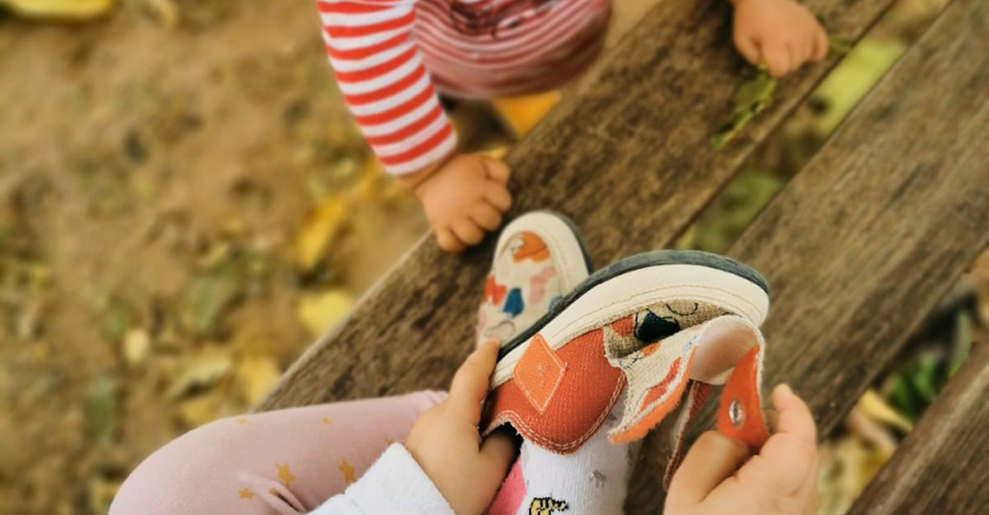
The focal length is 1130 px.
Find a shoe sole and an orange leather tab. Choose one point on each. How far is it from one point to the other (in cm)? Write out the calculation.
Shoe sole: at (641, 292), depth ≈ 54.6 cm
Orange leather tab: at (743, 404), depth ≈ 51.0 cm
Gap in the image plane ≈ 6.4 cm
Depth gap = 54.6 − 51.0 = 3.6 cm
Distance = √(gap in the image plane² + depth gap²) = √(6.4² + 3.6²) = 7.3 cm
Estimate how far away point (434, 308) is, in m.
0.69
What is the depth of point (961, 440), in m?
0.62
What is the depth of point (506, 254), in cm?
66.7
